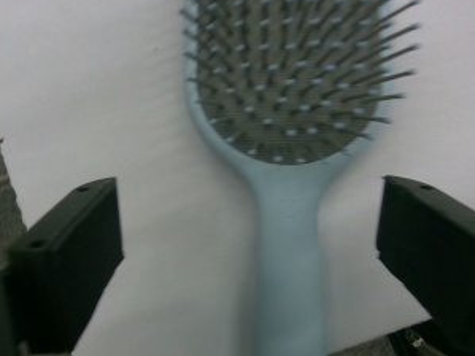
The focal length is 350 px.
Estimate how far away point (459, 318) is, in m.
0.070
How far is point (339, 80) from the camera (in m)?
0.124
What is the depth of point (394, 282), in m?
0.131
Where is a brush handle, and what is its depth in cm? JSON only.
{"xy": [291, 342], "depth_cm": 12.2}
